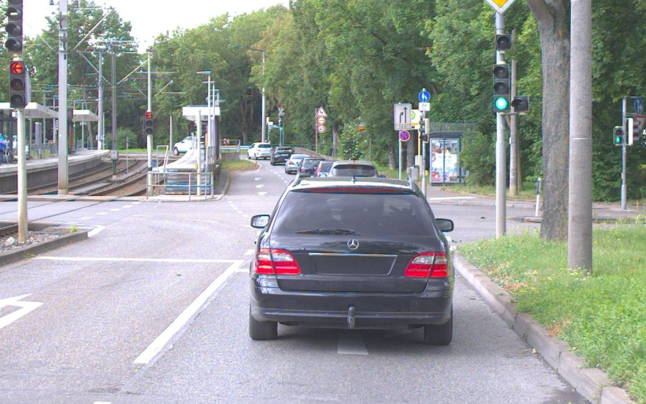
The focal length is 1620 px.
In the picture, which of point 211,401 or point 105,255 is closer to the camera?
point 211,401

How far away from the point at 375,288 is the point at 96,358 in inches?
90.4

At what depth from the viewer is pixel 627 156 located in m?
56.9

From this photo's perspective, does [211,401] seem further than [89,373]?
No

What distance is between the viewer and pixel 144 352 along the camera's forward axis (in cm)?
1352

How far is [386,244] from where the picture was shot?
42.4 ft

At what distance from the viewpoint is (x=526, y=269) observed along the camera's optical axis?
67.4 feet

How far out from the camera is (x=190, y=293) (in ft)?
62.8

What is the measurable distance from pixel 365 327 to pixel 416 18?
62081 mm

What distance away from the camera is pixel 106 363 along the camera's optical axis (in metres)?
12.7

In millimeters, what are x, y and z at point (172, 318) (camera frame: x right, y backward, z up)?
(-1498, -16092, -1149)

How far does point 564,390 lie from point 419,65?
67071mm

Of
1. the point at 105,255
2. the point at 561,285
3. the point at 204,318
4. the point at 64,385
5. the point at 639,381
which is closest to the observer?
the point at 639,381

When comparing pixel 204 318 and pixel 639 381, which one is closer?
pixel 639 381

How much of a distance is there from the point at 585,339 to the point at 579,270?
680cm

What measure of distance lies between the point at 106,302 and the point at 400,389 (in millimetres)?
6565

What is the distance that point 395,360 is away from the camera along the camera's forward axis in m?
13.4

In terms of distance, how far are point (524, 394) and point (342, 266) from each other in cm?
197

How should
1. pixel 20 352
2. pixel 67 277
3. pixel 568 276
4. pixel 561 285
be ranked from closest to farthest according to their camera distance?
pixel 20 352
pixel 561 285
pixel 568 276
pixel 67 277

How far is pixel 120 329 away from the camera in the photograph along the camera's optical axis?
1516 centimetres

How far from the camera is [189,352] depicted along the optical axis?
44.6ft

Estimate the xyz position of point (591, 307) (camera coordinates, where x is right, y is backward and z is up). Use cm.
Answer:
(245, -1472, -95)

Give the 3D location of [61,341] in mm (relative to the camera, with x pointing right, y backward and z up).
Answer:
(-2265, -14031, -1202)
